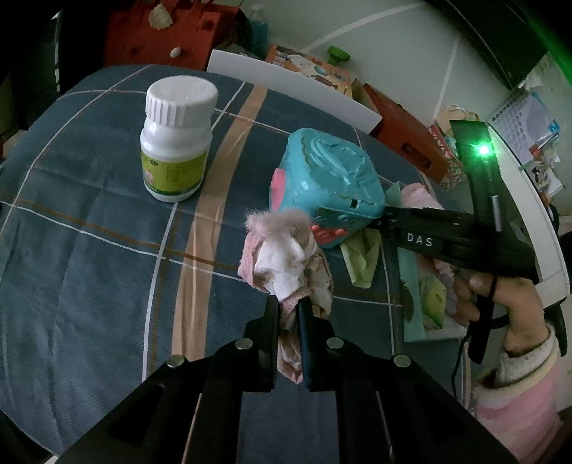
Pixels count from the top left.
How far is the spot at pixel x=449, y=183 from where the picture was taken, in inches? 27.7 in
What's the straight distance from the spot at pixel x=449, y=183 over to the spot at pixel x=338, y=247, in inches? 32.8 in
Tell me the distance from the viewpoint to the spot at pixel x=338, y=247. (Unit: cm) 23.0 cm
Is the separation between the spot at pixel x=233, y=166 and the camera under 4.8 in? no
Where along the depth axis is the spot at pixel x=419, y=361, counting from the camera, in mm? 213 mm
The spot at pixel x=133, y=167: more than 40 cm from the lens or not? no
